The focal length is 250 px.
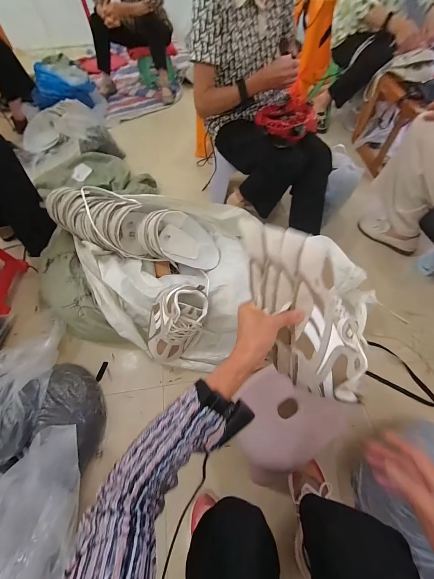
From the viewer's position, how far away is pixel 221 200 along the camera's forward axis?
45.95 inches

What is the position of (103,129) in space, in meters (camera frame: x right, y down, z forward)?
(-0.620, -0.876, 1.347)

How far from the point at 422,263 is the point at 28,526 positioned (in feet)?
4.632

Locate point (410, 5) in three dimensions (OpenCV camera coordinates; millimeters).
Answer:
(1026, -1507, 1304)

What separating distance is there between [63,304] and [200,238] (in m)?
0.514

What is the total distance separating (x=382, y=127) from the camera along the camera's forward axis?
1.202m

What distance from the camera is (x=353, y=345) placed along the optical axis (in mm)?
356

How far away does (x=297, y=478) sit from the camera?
635 mm

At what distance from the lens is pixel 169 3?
5.872ft

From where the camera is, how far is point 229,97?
0.819m

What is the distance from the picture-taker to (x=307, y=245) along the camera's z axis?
1.255ft

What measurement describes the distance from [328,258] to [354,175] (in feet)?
2.610

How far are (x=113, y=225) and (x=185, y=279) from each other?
0.273 metres

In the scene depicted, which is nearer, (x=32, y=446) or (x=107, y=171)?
(x=32, y=446)

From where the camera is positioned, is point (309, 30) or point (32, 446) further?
point (309, 30)

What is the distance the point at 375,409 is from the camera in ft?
2.045

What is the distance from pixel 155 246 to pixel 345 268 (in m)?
0.573

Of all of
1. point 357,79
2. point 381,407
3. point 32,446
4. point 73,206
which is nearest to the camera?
point 32,446

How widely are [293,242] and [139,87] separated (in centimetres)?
231.0

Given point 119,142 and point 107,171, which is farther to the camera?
point 119,142

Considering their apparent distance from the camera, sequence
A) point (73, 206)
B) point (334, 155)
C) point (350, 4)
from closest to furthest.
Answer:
point (73, 206)
point (334, 155)
point (350, 4)

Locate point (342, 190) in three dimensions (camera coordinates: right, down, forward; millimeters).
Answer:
(497, -393, 974)

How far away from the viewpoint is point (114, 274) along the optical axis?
733 millimetres
